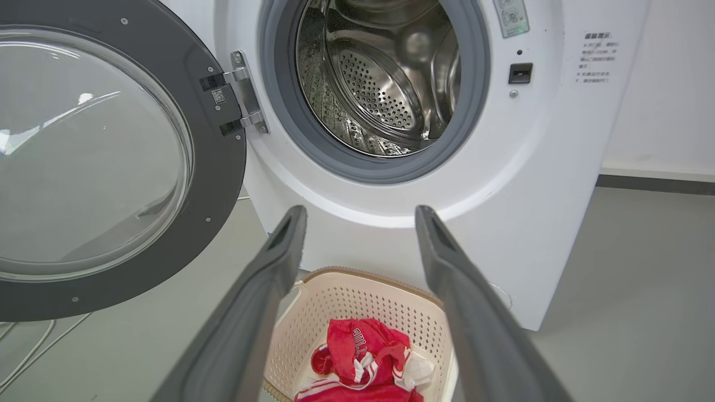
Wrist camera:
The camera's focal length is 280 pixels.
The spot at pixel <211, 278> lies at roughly 32 inches from the camera.
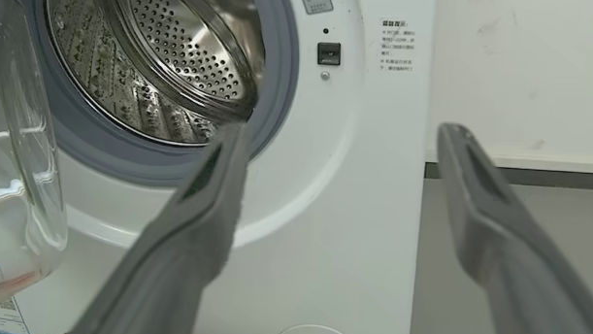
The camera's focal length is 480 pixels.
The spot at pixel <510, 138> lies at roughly 41 inches from the camera.
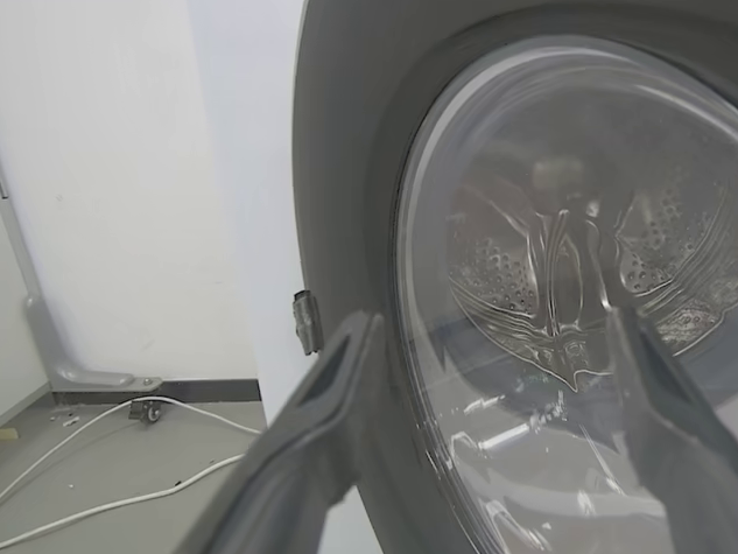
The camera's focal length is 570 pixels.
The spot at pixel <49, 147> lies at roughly 45 inches from the camera.
